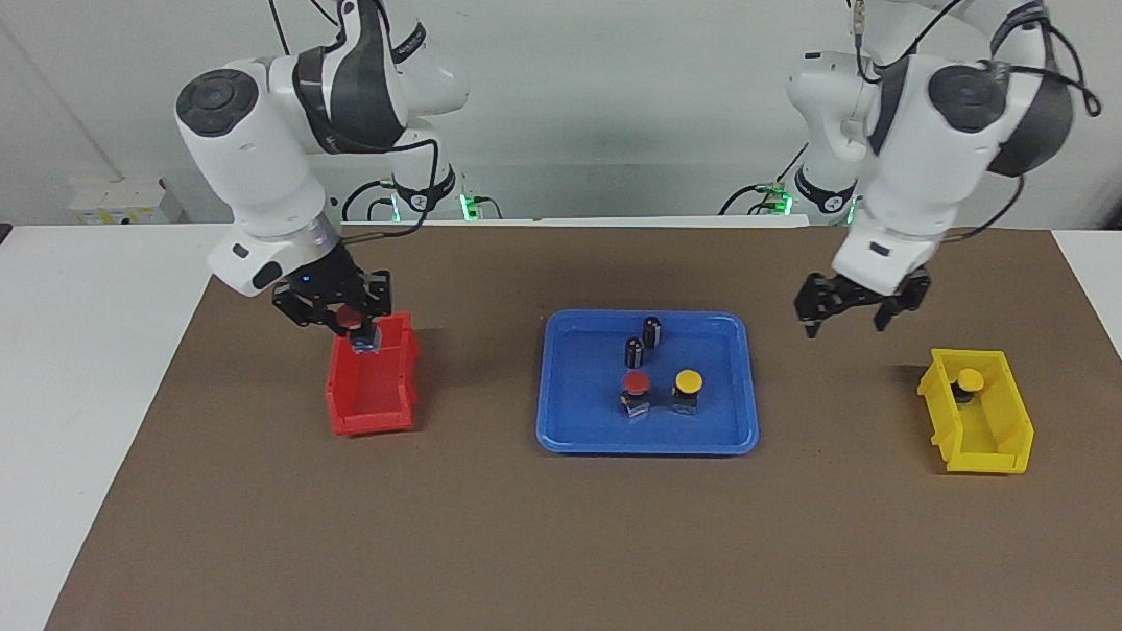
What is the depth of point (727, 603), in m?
0.84
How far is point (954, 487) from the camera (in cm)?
94.0
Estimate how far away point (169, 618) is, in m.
0.82
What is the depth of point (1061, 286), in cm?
117.7
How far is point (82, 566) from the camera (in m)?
0.85
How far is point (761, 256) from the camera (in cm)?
120.9
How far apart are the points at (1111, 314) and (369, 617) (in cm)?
130.5
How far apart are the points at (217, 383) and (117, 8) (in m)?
1.08
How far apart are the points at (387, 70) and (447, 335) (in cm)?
53.5
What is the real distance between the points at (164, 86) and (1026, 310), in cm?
204.1
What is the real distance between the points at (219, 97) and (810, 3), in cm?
141.1
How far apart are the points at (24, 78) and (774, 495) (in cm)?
203.1
